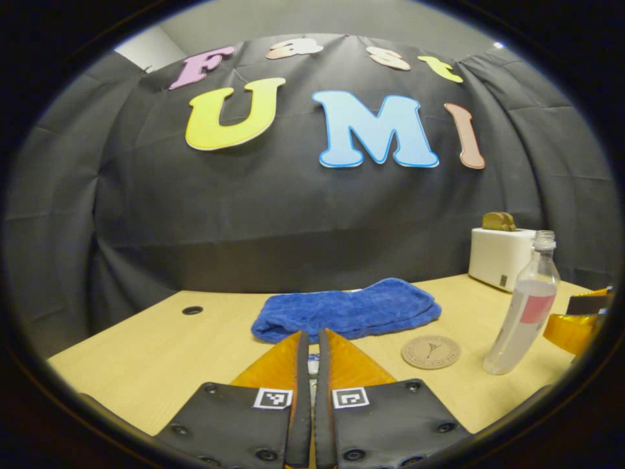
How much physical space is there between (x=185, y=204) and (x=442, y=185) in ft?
2.66

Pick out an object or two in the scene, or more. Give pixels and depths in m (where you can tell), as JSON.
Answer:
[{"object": "lid", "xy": [313, 368], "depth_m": 0.082}, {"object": "bottle", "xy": [525, 306]}, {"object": "coaster", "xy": [431, 352], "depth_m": 0.227}]

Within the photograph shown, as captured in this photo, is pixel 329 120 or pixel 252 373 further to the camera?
pixel 329 120

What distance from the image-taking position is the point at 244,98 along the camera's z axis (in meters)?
0.57

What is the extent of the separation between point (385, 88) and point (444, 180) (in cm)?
44.7

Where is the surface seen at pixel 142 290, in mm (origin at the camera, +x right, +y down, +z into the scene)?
(-646, 234, 569)

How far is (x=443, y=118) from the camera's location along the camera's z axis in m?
0.54

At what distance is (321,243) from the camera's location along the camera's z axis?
1.924 feet

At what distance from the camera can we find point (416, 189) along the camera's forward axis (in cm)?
56.8

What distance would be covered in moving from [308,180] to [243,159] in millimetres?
213

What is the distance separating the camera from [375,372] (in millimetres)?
74

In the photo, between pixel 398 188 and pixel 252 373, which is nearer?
pixel 252 373

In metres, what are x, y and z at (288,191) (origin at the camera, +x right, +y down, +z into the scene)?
(-0.069, -0.137, 0.577)

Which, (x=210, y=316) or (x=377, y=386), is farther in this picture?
(x=210, y=316)

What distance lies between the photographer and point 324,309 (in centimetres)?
38.5

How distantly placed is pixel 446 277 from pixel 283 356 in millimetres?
664

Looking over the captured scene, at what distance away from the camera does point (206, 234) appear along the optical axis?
57.8 centimetres

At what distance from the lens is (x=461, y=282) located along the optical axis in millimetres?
491
